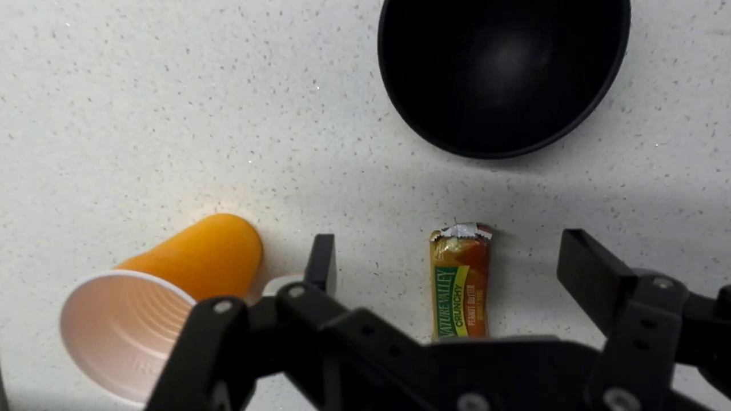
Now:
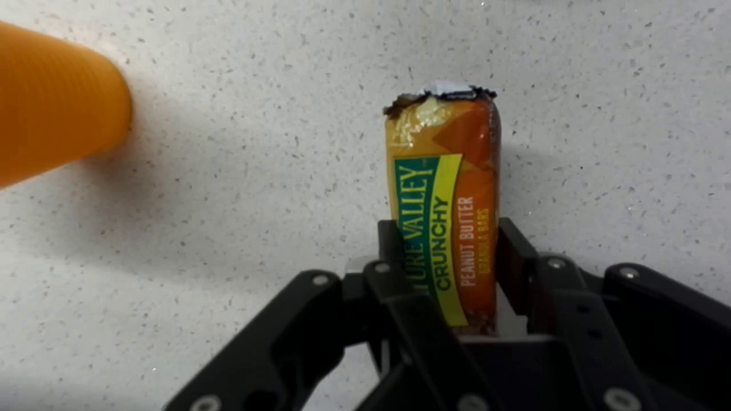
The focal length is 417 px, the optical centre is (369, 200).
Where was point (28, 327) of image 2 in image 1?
hidden
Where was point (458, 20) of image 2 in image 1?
[488, 187]
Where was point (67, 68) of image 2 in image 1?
[238, 253]
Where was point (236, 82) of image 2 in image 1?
[334, 230]
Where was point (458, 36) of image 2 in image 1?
[488, 197]
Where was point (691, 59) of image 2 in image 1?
[654, 205]
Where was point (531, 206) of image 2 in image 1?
[543, 300]
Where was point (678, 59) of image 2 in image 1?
[644, 206]
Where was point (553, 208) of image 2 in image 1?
[559, 300]
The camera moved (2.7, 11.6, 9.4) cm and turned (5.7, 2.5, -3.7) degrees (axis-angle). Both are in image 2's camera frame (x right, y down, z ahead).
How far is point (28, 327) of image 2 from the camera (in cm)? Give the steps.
In image 1: hidden, so can't triangulate
Depth by eye ≈ 26.8 cm
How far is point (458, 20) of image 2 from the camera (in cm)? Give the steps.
In image 1: (488, 187)
Lens distortion: small
With the camera's turn undone = (488, 187) rotated by (-5.7, -2.5, 3.7) degrees = (468, 235)
Shift in y = 235 − 20 = 215 px
Pixels from centre = 235 − 200 = 35 px
Depth = (focal length × move down − pixels from centre × move ahead) / shift = (417 × 11.6 − 35 × 9.4) / 215 = (4837.2 − 329) / 215 = 4508.2 / 215 = 21.0 cm
